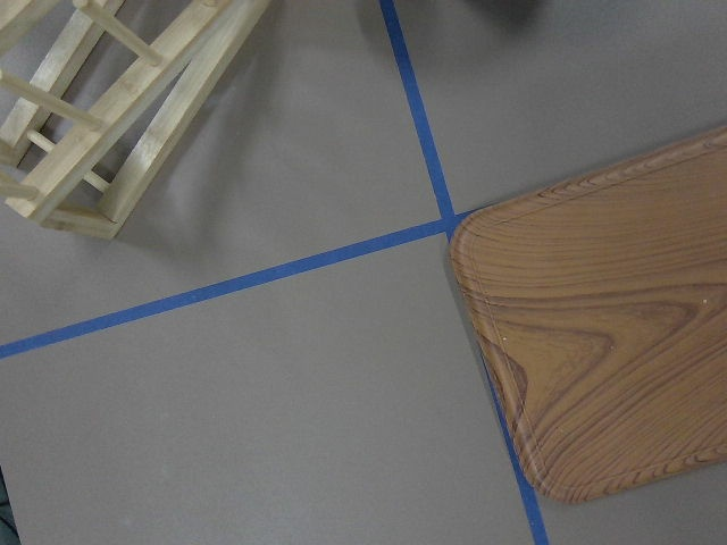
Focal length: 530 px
The image puts pixel <471, 218> at a depth of 37.6 cm.
Pixel <670, 170> sits 36.1 cm from the camera.
The camera is separated from pixel <292, 67> by 40.1 cm.
From where the picture was taken, pixel <493, 360> is about 37.2 cm away.
Looking through the camera, pixel <392, 358> is about 39.1 cm away.
Looking through the camera, pixel <393, 301> is about 39.1 cm away.
